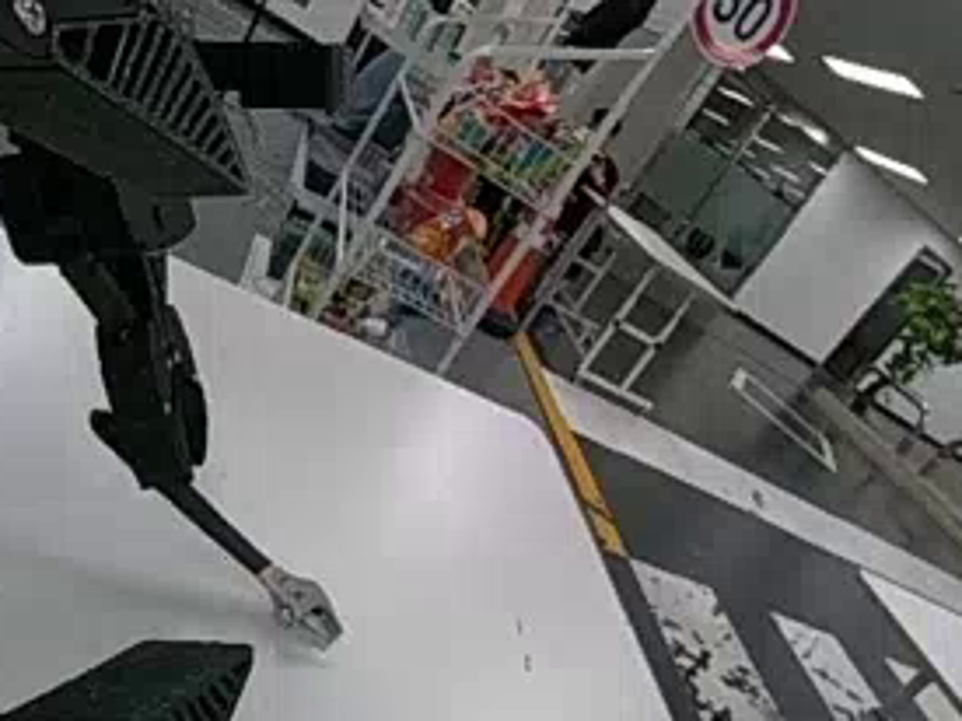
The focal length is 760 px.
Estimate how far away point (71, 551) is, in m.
0.419
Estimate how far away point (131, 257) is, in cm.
35.9
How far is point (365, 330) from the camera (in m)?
1.513
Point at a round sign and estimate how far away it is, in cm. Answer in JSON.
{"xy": [739, 43], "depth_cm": 307.9}
